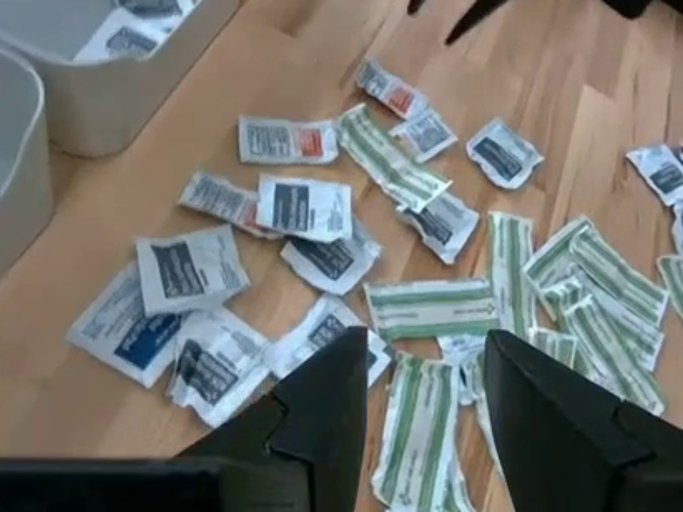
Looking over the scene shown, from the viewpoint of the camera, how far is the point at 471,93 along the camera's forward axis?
0.417 metres

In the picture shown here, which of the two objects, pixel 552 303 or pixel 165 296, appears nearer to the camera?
pixel 165 296

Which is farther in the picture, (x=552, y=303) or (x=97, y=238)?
(x=552, y=303)

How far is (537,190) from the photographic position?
0.391m

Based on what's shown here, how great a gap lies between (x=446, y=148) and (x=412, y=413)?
0.193m

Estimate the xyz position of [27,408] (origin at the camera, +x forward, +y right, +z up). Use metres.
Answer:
(0.248, -0.139, -0.068)

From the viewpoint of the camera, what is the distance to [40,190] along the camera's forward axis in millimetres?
259

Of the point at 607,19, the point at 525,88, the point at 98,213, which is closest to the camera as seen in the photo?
the point at 98,213

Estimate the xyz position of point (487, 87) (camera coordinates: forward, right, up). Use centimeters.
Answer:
(42.6, 11.8, 13.5)

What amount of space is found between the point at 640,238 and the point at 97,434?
0.384 metres

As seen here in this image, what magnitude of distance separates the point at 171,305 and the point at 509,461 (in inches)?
8.49

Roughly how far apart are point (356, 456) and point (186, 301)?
0.680 ft

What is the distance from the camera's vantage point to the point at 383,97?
0.387 metres

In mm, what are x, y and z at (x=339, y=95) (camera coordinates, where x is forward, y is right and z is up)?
(379, 0, 112)

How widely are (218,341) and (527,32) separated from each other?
0.388 m

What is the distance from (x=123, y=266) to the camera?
28.7cm

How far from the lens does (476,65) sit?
17.06 inches

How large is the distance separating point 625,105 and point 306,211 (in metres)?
0.331

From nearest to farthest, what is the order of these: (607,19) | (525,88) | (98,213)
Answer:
1. (98,213)
2. (525,88)
3. (607,19)

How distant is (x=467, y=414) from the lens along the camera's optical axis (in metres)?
0.298

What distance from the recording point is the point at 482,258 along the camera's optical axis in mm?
350

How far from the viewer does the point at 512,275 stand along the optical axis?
34.9 centimetres

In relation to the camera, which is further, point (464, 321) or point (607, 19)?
point (607, 19)
